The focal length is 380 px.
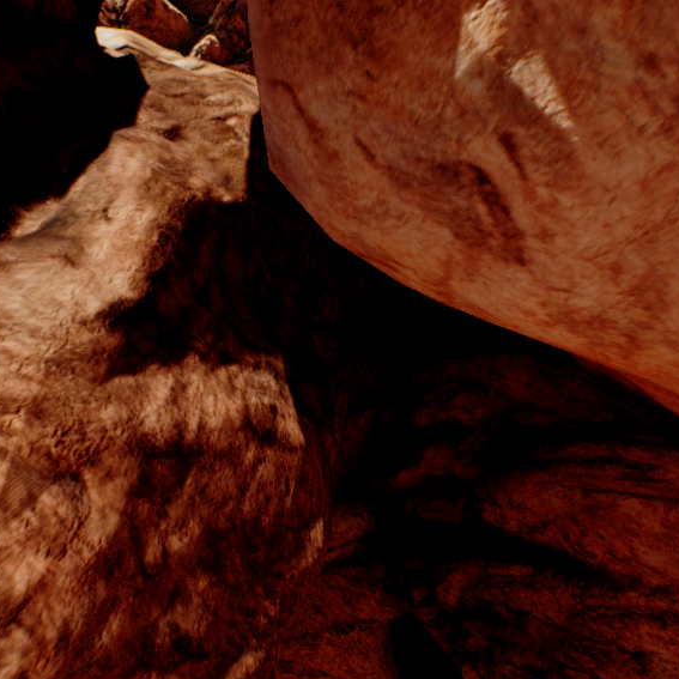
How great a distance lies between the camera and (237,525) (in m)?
5.44

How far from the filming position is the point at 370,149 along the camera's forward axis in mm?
3653

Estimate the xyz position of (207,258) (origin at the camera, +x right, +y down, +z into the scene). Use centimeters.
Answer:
(-205, -127, 583)

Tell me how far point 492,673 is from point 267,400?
6.60 m

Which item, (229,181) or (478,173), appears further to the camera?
(229,181)

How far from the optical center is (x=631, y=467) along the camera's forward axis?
7050 millimetres

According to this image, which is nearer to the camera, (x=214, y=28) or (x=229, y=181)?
(x=229, y=181)

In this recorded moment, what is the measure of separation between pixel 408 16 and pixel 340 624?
14049mm

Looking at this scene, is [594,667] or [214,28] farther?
[214,28]

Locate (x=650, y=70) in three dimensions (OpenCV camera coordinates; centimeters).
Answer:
(205, -179, 253)

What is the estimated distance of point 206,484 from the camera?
5077 millimetres

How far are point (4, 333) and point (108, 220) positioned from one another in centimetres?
190

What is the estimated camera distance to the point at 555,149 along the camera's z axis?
284 cm

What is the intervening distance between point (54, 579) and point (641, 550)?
324 inches

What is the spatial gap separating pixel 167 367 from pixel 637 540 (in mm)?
7974

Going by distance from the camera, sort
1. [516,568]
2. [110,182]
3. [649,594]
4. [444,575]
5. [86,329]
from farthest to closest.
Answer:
[444,575] → [516,568] → [649,594] → [110,182] → [86,329]

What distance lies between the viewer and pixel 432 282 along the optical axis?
14.7ft

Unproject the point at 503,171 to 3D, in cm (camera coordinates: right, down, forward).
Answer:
(133, -137, 310)

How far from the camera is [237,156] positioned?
6.86 metres

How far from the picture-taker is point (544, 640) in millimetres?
7141

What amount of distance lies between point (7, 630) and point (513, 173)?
5.55 m

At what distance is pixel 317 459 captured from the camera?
767cm

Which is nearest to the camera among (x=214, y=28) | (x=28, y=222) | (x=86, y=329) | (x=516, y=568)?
(x=86, y=329)
